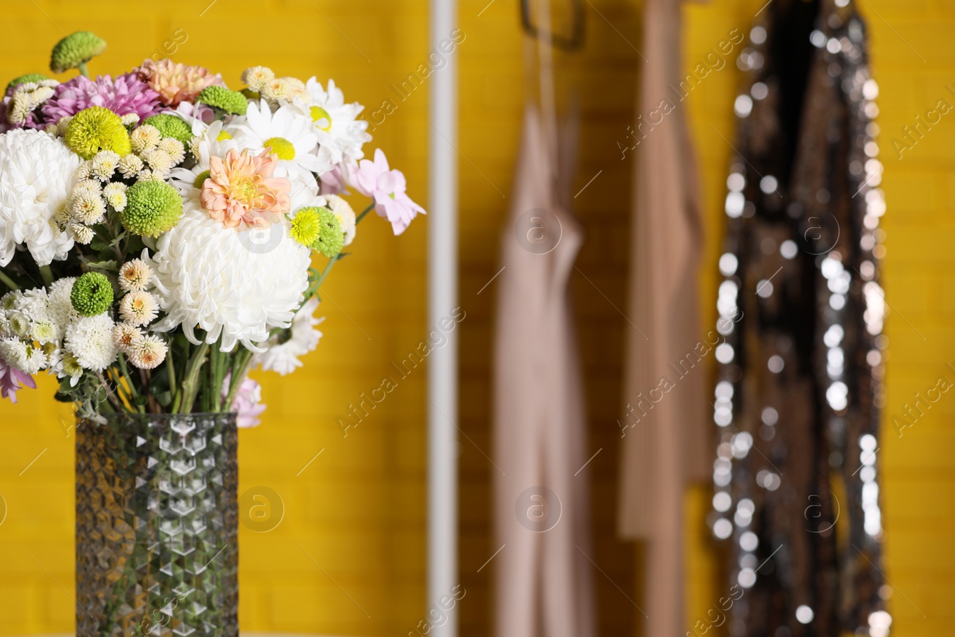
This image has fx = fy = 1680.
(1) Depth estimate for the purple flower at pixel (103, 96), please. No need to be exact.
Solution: 1.2m.
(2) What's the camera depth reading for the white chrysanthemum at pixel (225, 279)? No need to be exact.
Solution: Around 1.2m.
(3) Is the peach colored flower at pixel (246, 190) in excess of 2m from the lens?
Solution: No.
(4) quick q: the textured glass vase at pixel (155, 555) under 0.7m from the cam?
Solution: No.
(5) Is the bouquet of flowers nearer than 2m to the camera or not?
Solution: Yes.
